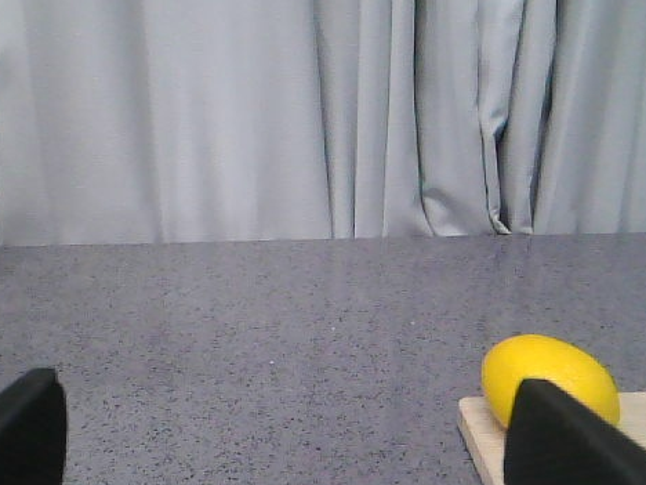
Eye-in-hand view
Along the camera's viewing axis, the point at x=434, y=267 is 73 cm out.
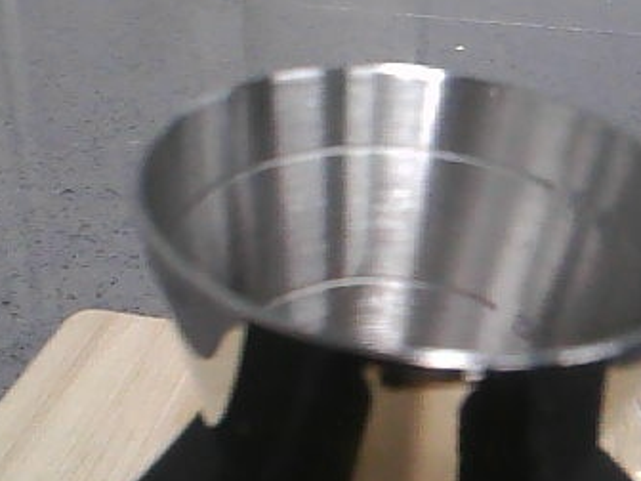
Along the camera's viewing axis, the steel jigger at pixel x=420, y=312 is 13 cm out.
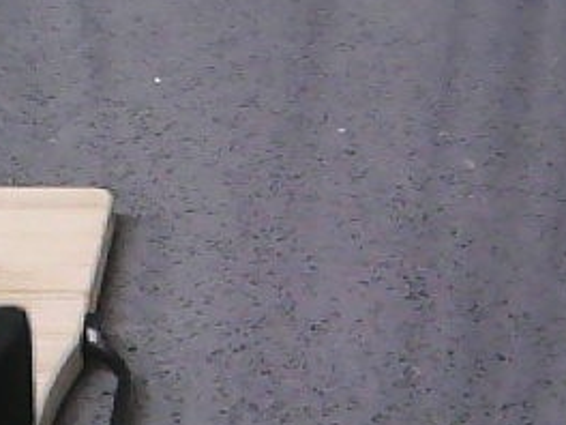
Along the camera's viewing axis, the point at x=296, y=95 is 61 cm out.
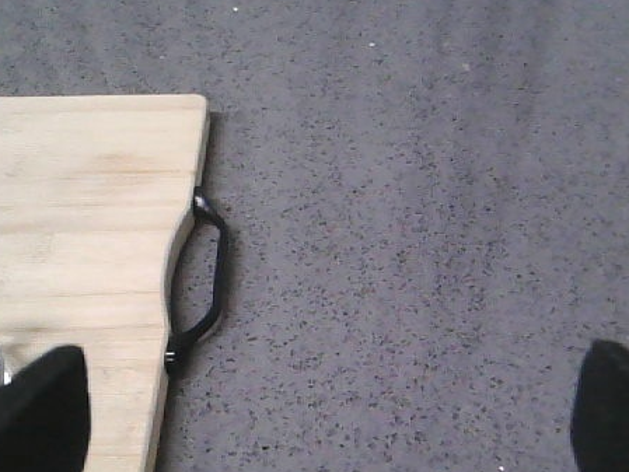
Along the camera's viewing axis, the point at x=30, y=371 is 10 cm out.
